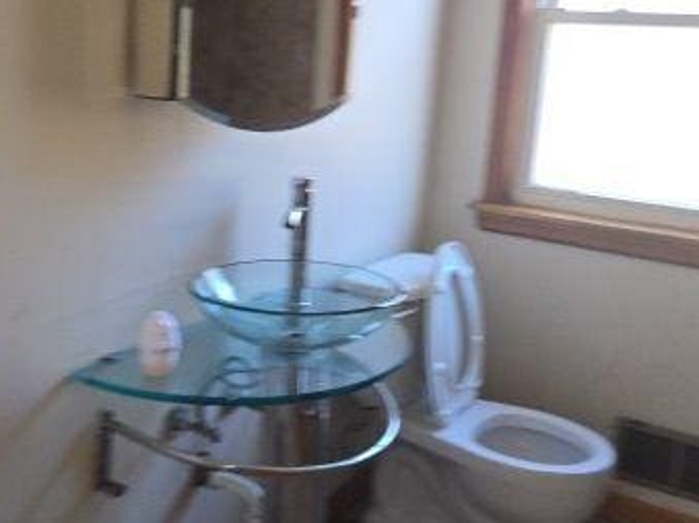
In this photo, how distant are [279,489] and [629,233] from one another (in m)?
1.29

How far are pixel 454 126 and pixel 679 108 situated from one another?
2.09 ft

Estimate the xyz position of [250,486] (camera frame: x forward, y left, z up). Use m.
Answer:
(1.48, 0.18, -0.41)

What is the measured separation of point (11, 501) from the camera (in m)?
1.34

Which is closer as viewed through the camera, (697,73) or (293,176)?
(293,176)

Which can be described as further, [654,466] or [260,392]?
[654,466]

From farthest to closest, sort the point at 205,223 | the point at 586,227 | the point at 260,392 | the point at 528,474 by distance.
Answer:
the point at 586,227
the point at 528,474
the point at 205,223
the point at 260,392

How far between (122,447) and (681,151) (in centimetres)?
176

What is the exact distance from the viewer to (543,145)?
2.55 meters

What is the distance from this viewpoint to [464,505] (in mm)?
2222

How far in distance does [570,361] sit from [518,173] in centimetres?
59

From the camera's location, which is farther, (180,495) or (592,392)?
(592,392)

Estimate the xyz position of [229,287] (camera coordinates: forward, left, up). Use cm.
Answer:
(167, 25, -5)

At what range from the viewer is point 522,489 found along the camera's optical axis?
6.67 feet

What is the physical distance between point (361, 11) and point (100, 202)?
972mm

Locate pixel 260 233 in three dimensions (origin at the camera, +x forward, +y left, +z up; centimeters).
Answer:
(184, 20, 6)

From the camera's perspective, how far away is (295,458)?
164 cm

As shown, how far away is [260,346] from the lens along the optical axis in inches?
61.3

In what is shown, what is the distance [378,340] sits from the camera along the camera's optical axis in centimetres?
179

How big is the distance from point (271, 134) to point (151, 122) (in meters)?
0.38

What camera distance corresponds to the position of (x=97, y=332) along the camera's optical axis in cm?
144

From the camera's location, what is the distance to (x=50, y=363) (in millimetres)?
1361

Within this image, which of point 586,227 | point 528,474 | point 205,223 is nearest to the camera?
point 205,223
